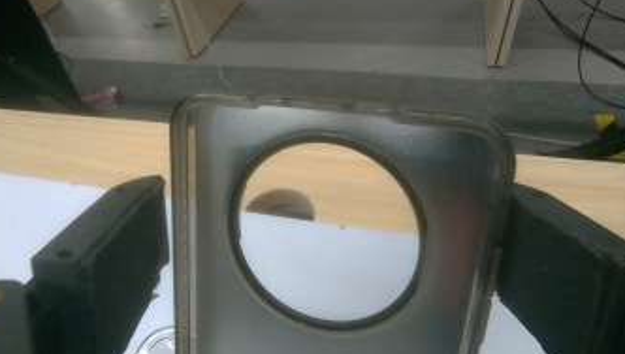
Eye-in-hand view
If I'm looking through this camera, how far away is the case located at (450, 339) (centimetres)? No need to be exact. ~10 centimetres.
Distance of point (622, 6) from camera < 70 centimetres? No.
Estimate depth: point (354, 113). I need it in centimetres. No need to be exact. ~9 centimetres.
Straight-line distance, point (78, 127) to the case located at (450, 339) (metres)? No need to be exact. ~0.39 metres.
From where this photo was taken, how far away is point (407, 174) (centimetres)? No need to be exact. ~9 centimetres.
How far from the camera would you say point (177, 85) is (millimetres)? ~1556 millimetres.
